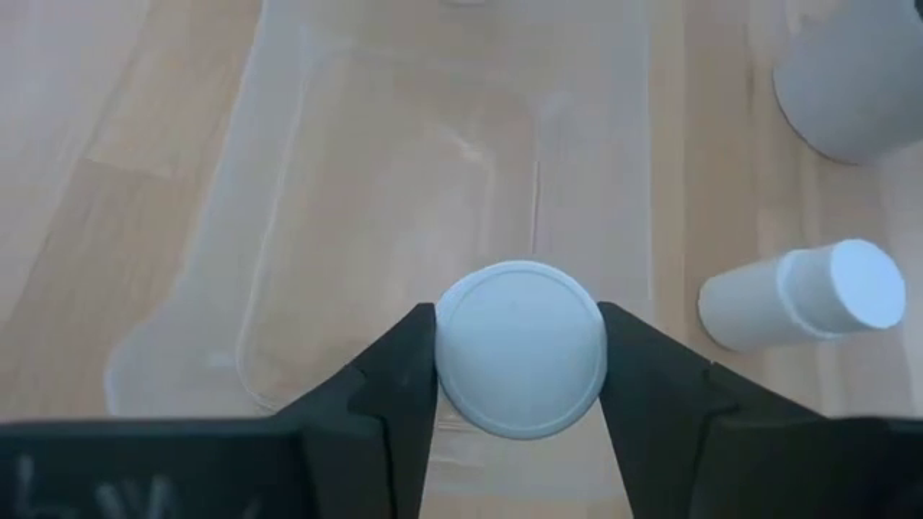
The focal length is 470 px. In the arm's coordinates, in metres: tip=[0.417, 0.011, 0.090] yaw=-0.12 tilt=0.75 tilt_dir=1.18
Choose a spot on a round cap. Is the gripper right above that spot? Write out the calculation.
Round cap: at (521, 330)
Where the gripper would land: (505, 339)
Gap right in the image: about -0.002 m
Gap up in the image: about -0.001 m
Image right, in the arm's axes = (cos(yaw), sin(yaw)) = (cos(-0.12), sin(-0.12)) = (0.993, -0.120)
Image up, in the arm's axes = (-sin(yaw), cos(yaw)) = (0.120, 0.993)
Move = gap right * image right + gap up * image up = -0.002 * (0.993, -0.120) + (-0.001) * (0.120, 0.993) = (-0.002, -0.001) m
Goal = tip + move = (0.417, 0.011) + (-0.002, -0.001) = (0.415, 0.010) m
Distance to move = sqrt((-0.002)^2 + (-0.001)^2) = 0.002 m
Lined up (within 0.02 m)? 0.002 < 0.02, so yes
